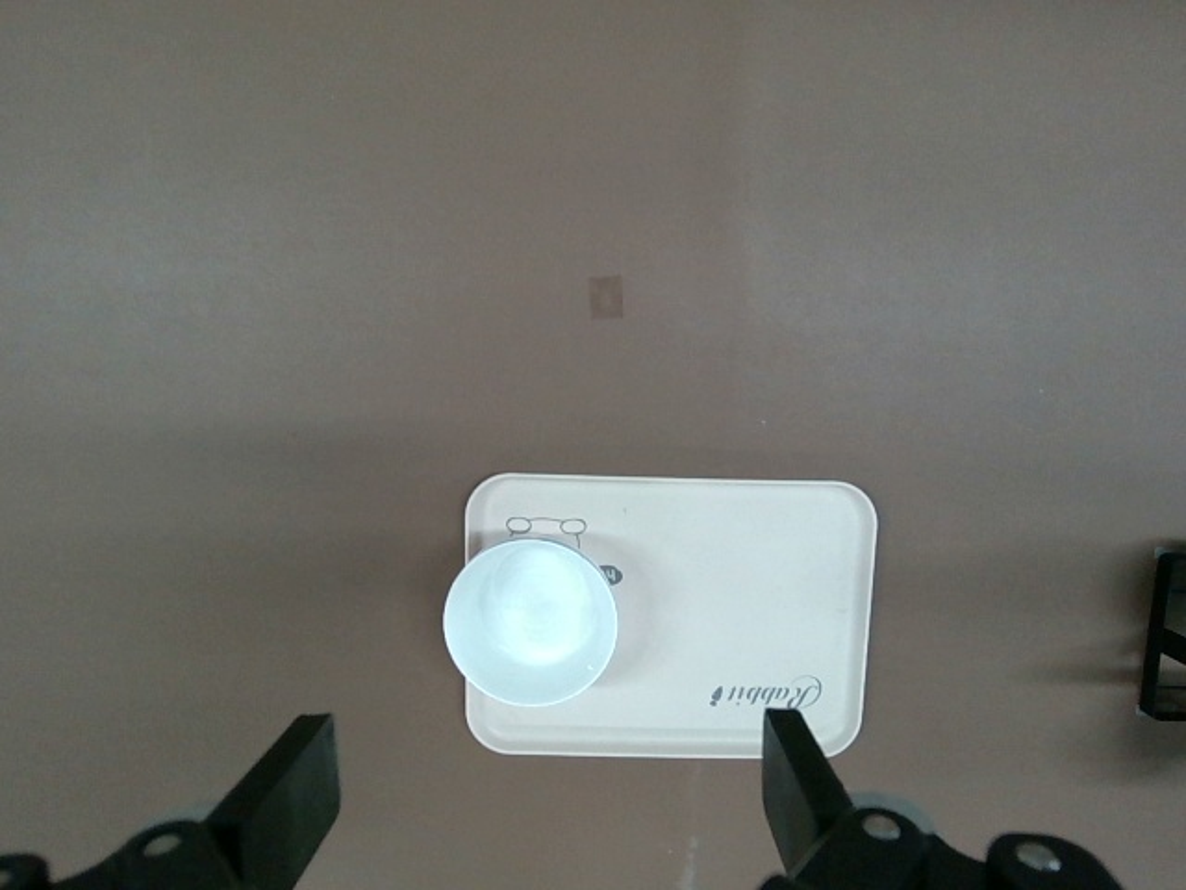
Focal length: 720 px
### How wide is the white bowl where the fingers would close on it?
117 mm wide.

### Along the viewing direction, how far away is the white bowl?
Looks like 530 mm.

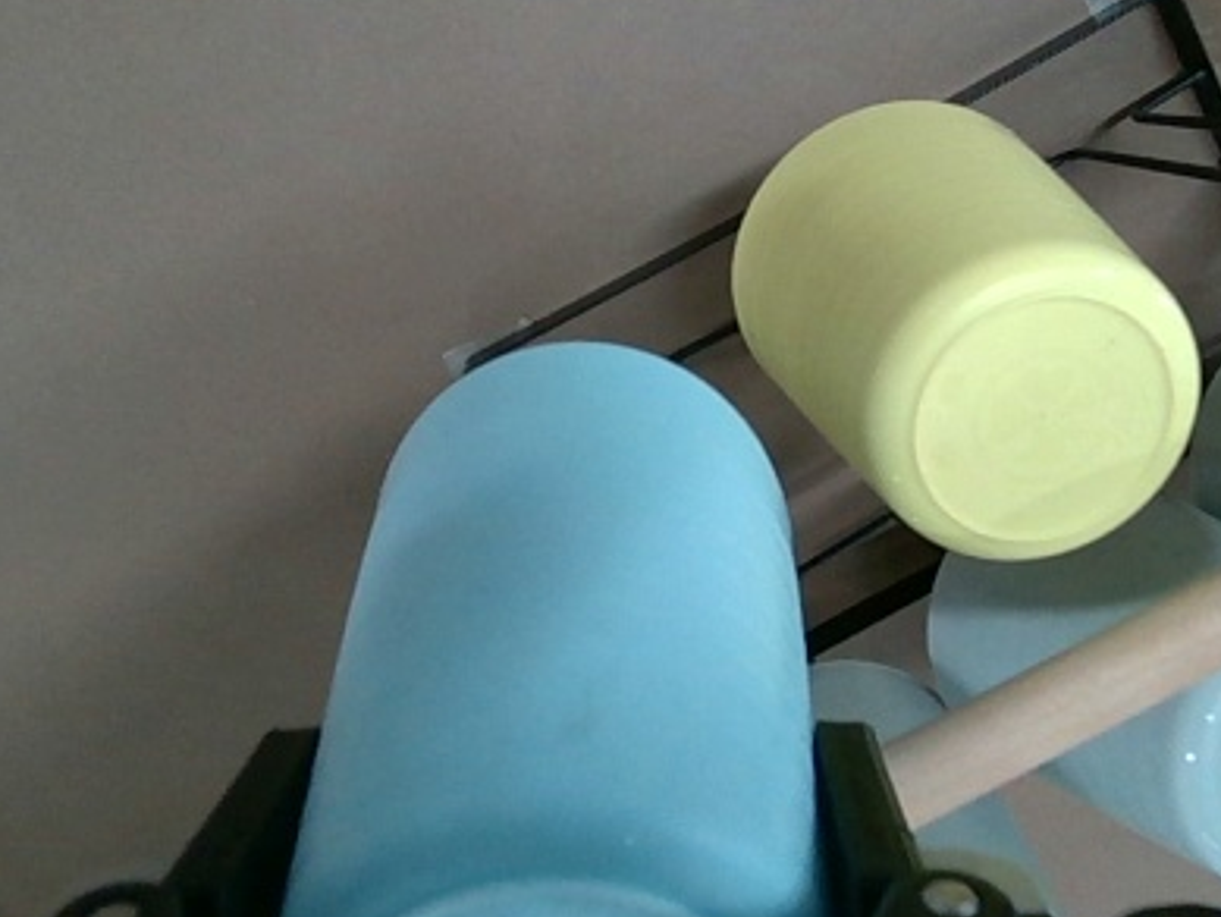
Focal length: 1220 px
### How wide is the yellow cup at (984,350) where the fingers would close on it?
59 mm wide.

### Along the viewing direction, how far away is the blue cup at (557,852)?
Looks like 109 mm.

